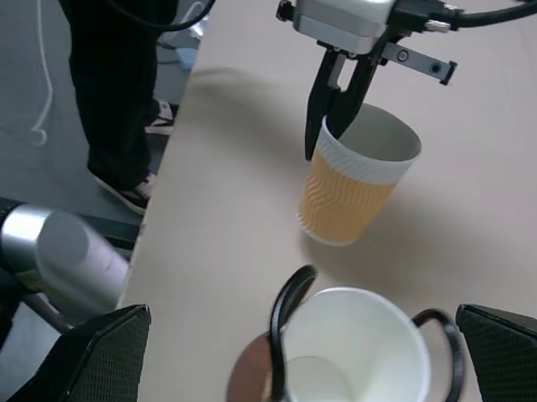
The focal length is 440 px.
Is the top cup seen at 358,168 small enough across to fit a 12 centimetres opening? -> Yes
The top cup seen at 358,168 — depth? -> Around 28.3 centimetres
